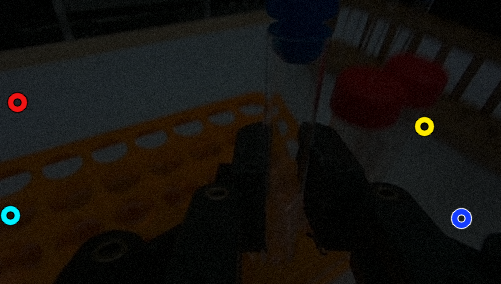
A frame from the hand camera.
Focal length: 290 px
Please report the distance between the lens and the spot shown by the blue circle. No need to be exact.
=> 20 centimetres
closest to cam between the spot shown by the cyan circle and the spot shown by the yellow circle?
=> The spot shown by the cyan circle
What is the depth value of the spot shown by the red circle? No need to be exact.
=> 26 centimetres
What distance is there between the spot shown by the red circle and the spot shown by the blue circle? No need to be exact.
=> 37 centimetres
